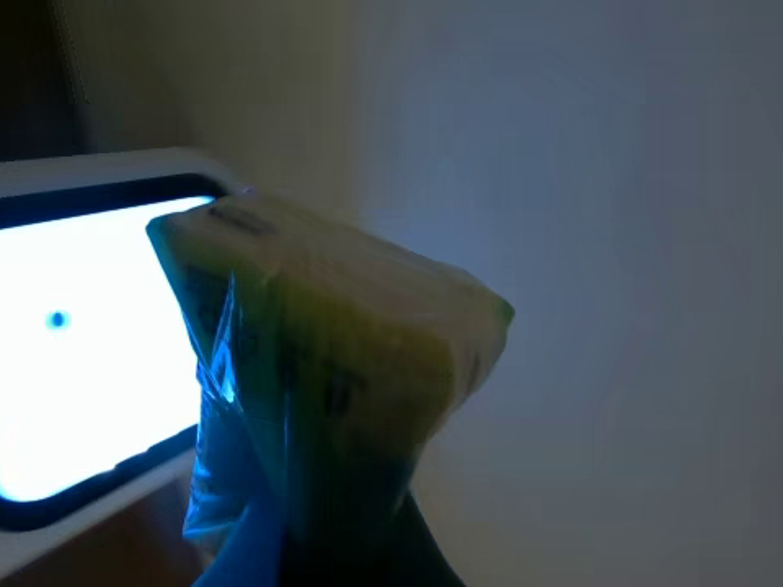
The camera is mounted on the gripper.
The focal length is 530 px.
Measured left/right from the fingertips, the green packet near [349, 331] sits 3 mm right.
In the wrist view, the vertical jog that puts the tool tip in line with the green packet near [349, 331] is 38 mm up.
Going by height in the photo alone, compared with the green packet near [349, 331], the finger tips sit lower.
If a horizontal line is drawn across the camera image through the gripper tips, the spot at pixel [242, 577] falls below it.
